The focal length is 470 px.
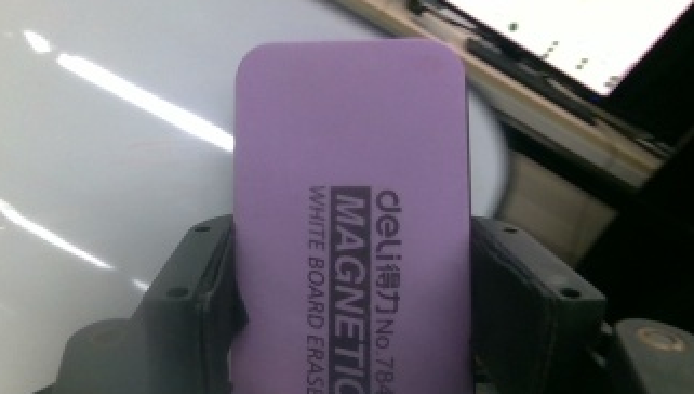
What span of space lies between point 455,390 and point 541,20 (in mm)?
1524

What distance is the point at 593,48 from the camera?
4.724ft

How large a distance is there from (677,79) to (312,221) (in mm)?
1831

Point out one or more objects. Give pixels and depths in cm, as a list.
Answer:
- lit screen (567, 11): 139.4 cm
- eraser (353, 256): 8.6 cm

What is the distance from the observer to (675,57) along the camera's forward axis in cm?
150.6

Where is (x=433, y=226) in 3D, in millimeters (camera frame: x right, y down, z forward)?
(15, 5, 87)

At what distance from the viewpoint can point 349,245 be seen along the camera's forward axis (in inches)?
3.39

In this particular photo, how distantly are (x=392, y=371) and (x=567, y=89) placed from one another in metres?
1.610

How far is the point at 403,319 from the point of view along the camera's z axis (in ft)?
0.282

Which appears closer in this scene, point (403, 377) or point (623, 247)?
point (403, 377)

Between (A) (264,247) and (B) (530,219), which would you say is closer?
(A) (264,247)

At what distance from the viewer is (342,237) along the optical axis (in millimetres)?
86

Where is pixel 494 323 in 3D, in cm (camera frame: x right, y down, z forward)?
(2.5, 2.2, 8.2)

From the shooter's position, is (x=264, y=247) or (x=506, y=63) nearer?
(x=264, y=247)

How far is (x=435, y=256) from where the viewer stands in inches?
3.41

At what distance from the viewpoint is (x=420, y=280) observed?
86 mm

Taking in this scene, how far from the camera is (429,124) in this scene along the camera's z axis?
8.7 centimetres

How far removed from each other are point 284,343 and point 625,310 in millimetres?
1270
